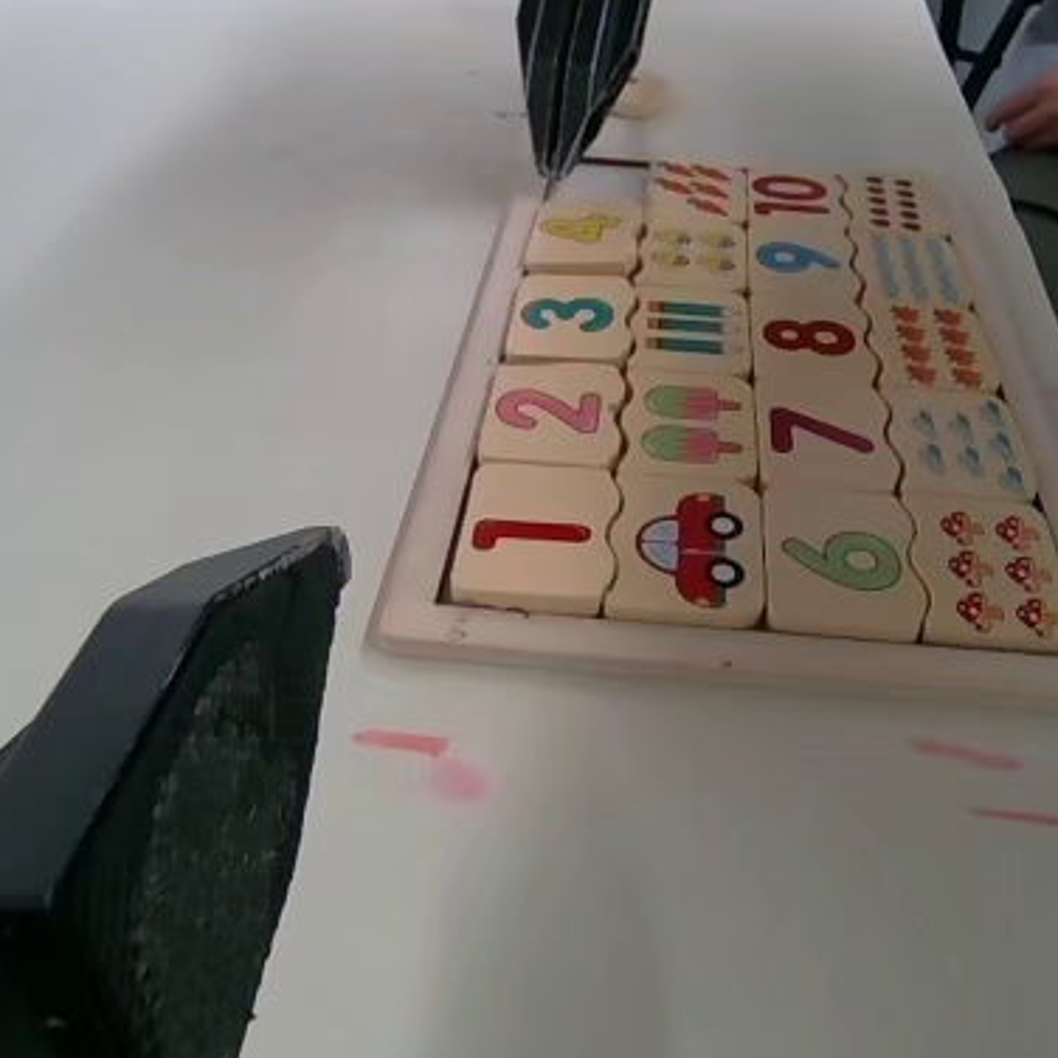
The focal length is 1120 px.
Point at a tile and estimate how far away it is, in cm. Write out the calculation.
Position in the image: (536, 555)
Opposite edges: (460, 533), (606, 543)
Apparent size = √((606 − 460)² + (543 − 533)²) = 146 px
Real size ≈ 2.7 cm
Distance from the camera = focal length × real size ÷ apparent size = 1120 × 2.7 ÷ 146 = 20.7 cm
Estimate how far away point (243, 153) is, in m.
0.33
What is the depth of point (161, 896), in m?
0.06
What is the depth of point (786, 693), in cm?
18.5
